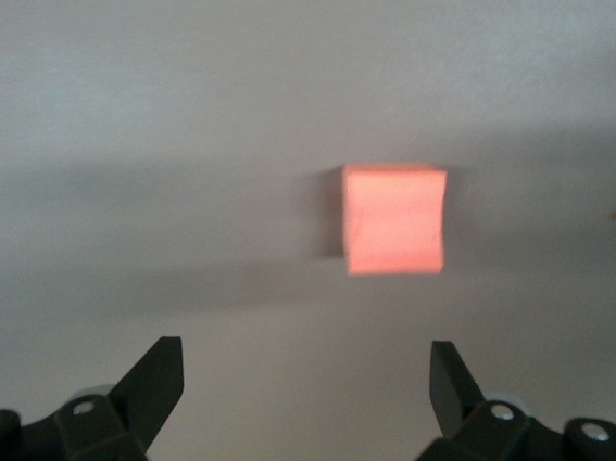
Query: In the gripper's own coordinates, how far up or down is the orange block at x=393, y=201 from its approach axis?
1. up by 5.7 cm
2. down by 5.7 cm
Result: 1
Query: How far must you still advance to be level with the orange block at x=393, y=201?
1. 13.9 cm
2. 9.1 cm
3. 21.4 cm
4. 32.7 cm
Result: 2
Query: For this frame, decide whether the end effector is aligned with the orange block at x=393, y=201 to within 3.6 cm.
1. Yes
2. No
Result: 2
